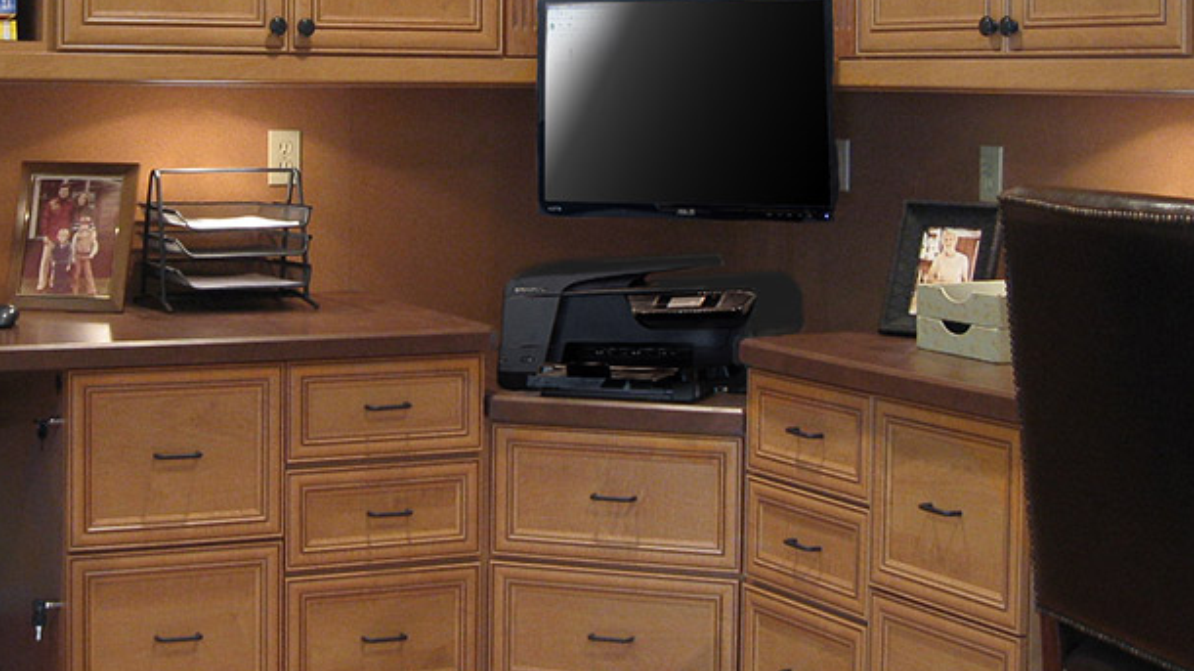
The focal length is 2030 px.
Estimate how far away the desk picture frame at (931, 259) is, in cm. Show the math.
Opposite edges: (913, 200), (913, 336)
Physical size ≈ 24.1 cm
Apparent size = 336 - 200 = 136 px
Distance = focal length * physical size / apparent size = 2030 * 24.1 / 136 = 359.7 cm
